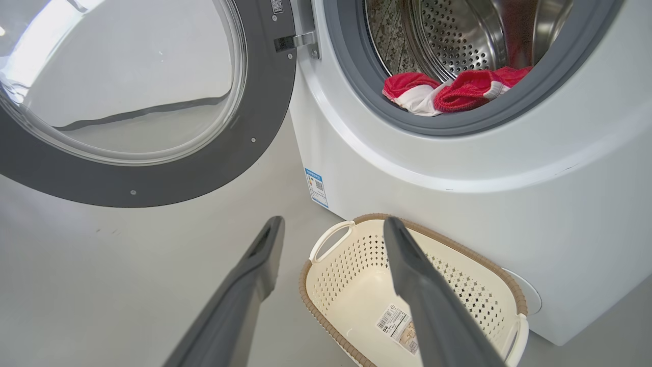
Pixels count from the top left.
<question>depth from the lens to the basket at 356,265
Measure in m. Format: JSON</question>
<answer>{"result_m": 0.542}</answer>
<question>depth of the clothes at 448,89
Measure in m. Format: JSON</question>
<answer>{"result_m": 0.371}</answer>
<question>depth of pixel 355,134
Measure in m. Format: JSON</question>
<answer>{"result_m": 0.486}</answer>
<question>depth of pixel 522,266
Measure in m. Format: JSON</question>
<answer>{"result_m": 0.354}</answer>
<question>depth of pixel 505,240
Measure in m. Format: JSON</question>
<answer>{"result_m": 0.353}</answer>
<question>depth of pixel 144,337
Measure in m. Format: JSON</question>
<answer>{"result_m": 0.532}</answer>
